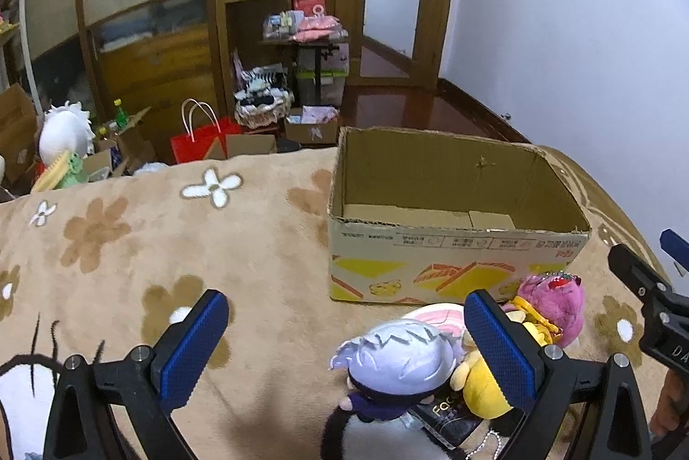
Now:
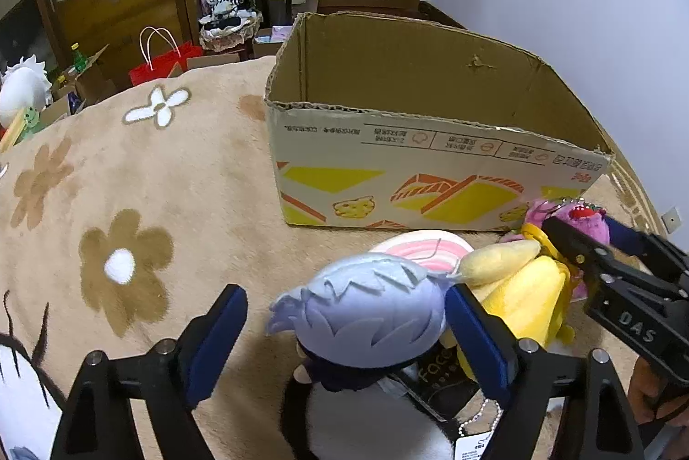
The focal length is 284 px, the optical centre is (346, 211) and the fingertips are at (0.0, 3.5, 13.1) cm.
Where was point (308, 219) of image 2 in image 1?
[350, 296]
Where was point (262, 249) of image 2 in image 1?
[311, 316]
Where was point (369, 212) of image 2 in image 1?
[396, 291]
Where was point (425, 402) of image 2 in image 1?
[437, 433]
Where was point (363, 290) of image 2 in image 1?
[398, 341]
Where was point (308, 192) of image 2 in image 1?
[352, 276]
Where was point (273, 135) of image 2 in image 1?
[333, 237]
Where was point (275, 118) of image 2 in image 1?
[335, 227]
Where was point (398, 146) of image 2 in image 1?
[419, 246]
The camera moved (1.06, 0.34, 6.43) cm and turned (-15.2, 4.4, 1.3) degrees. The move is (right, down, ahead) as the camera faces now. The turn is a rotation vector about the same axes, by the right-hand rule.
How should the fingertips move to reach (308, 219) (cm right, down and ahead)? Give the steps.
Same point in image 1: (350, 296)
Lens distortion: small
With the camera's turn undone = (350, 296) rotated by (15.2, -4.4, -1.3) degrees = (329, 218)
Parallax in x = 329 − 308 = 21 px
Pixels from centre = 329 − 346 = -17 px
Depth = (focal length × move right − pixels from centre × move ahead) ÷ parallax = (284 × 1.06 − (-17) × 6.43) ÷ 21 = (301.04 − (-109.31)) ÷ 21 = 410.35 ÷ 21 = 19.5 cm
Right of the camera = (x − centre x) × depth ÷ focal length = (308 − 346) × 19.5 ÷ 284 = -2.6 cm
Down from the camera = (y − centre y) × depth ÷ focal length = (219 − 211) × 19.5 ÷ 284 = 0.5 cm
From the fingertips = (right, down, depth) − fingertips = (-2.6, 0.5, 19.5) − (0.0, 3.5, 13.1) = (-2.6, -3.0, 6.4) cm
Between the fingers? no
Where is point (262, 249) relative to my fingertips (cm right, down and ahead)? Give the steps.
Same point in image 1: (311, 316)
Lens distortion: small
With the camera's turn undone = (311, 316) rotated by (15.2, -4.4, -1.3) degrees = (293, 238)
Parallax in x = 293 − 262 = 31 px
Pixels from centre = 293 − 346 = -53 px
Depth = (focal length × move right − pixels from centre × move ahead) ÷ parallax = (284 × 1.06 − (-53) × 6.43) ÷ 31 = (301.04 − (-340.79)) ÷ 31 = 641.83 ÷ 31 = 20.7 cm
Right of the camera ≈ -6.4 cm
Down from the camera ≈ 2.9 cm
From the fingertips = (right, down, depth) − fingertips = (-6.4, 2.9, 20.7) − (0.0, 3.5, 13.1) = (-6.4, -0.6, 7.6) cm
Between the fingers? no
